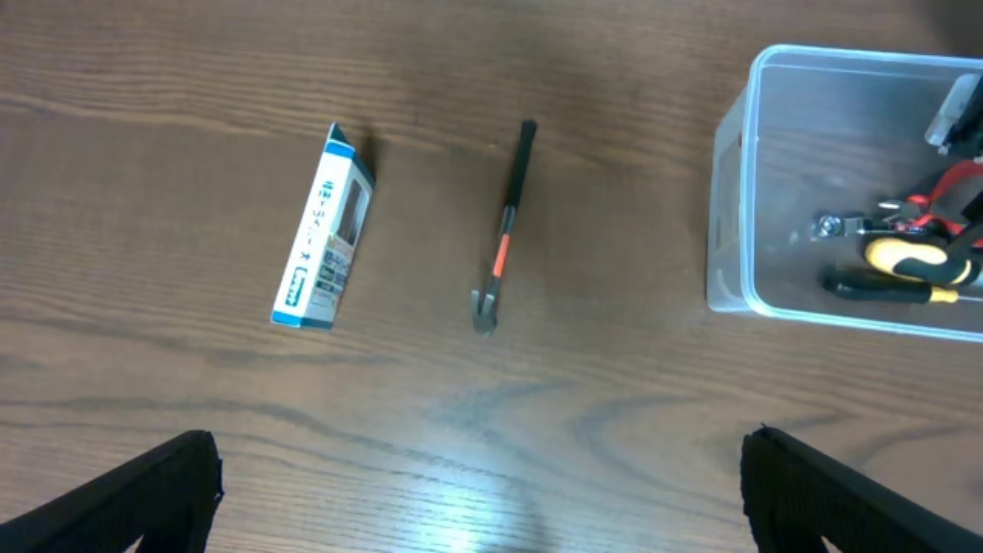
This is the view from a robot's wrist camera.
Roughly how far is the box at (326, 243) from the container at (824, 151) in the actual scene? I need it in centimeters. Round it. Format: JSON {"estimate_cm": 41}
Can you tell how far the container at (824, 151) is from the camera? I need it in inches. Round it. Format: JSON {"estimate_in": 17}
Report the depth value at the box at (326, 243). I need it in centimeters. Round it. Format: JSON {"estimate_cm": 35}
